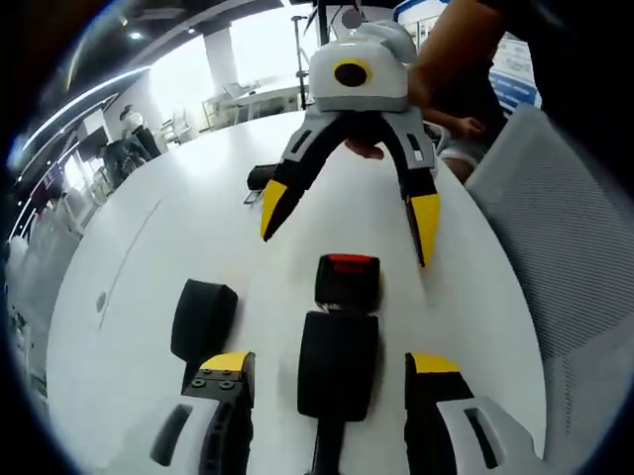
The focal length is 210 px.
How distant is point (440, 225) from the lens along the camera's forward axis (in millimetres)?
209

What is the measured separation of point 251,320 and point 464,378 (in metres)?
0.182

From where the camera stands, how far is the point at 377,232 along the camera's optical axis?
0.211m

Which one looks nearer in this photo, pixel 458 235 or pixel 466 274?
pixel 466 274

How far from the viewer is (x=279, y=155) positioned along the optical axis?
0.346m

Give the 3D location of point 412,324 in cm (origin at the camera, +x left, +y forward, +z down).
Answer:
(-6.8, 15.0, 5.6)

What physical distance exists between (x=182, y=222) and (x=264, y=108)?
2.392 meters

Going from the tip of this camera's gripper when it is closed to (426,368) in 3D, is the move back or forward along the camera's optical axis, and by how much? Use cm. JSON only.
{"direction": "back", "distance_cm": 3.4}

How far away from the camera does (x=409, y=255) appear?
189 millimetres

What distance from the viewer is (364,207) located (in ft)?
0.771

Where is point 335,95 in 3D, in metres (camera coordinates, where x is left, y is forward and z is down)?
(-0.007, 0.132, -0.126)

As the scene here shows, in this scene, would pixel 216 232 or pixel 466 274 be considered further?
pixel 216 232

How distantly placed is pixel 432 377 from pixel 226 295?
0.516 feet

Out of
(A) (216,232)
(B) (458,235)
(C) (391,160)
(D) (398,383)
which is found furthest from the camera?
(C) (391,160)

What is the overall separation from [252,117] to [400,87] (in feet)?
7.637

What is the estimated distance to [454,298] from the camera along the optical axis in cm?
15.7

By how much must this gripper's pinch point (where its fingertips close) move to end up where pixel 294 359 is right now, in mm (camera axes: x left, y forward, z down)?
(28, 28, 21)

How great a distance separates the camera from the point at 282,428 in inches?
4.33

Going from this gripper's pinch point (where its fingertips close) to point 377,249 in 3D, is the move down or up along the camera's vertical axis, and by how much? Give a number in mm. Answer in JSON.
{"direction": "up", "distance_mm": 62}

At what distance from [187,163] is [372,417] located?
613 millimetres

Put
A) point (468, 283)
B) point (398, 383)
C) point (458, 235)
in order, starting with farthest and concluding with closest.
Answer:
1. point (458, 235)
2. point (468, 283)
3. point (398, 383)

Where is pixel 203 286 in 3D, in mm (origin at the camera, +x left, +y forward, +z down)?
(106, 157, 28)

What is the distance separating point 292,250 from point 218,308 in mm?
91

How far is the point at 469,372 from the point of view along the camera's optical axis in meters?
0.117

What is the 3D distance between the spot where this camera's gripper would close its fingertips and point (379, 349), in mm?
46

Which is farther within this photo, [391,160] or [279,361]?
[391,160]

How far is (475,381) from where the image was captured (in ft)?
0.363
